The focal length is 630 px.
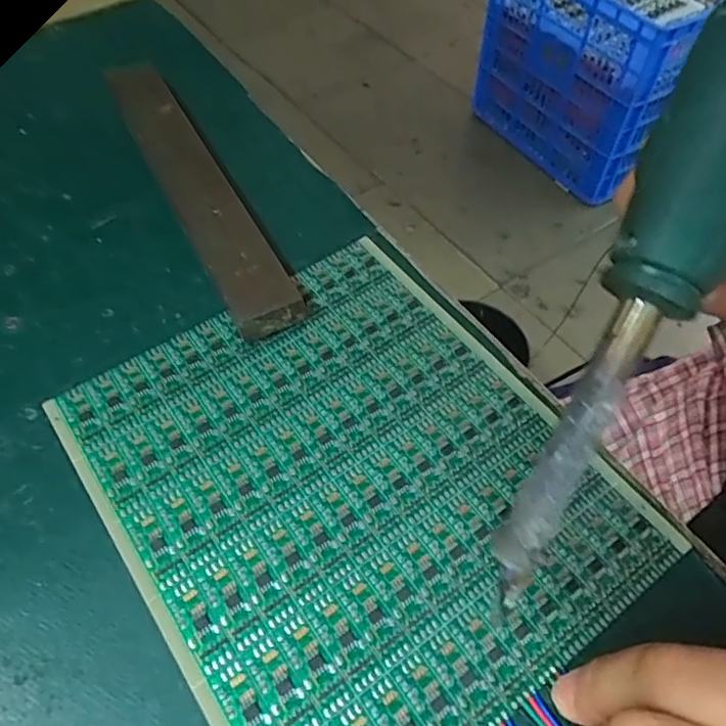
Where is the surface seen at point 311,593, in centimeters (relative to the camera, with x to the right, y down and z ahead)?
(-1.8, 7.9, 21.3)

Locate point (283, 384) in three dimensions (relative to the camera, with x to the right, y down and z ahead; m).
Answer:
(-0.033, 0.009, 0.261)

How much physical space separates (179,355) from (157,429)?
0.04m

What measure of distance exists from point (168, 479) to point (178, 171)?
0.519ft

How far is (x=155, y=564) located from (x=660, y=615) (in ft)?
0.58

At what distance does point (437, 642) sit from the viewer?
0.20 metres

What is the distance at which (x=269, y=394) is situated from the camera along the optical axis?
10.18 inches

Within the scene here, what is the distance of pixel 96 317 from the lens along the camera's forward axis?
28.0cm

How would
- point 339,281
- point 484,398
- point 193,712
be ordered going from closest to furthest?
1. point 193,712
2. point 484,398
3. point 339,281

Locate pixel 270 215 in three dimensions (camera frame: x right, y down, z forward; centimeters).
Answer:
(-4.7, -7.5, 31.7)

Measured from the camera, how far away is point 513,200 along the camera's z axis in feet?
5.25

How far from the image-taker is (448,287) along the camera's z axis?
1375 mm

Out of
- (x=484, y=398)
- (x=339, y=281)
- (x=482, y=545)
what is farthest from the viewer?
(x=339, y=281)

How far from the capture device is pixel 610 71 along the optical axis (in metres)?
1.35

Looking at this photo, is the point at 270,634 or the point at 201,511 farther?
the point at 201,511

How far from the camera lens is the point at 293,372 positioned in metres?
0.26

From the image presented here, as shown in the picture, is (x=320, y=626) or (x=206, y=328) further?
(x=206, y=328)

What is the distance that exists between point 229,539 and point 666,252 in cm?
16.8

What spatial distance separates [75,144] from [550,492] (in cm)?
32.3

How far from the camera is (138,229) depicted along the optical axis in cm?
31.3

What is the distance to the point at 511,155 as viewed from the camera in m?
1.66

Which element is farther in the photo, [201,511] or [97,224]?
[97,224]

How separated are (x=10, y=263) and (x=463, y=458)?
229 mm
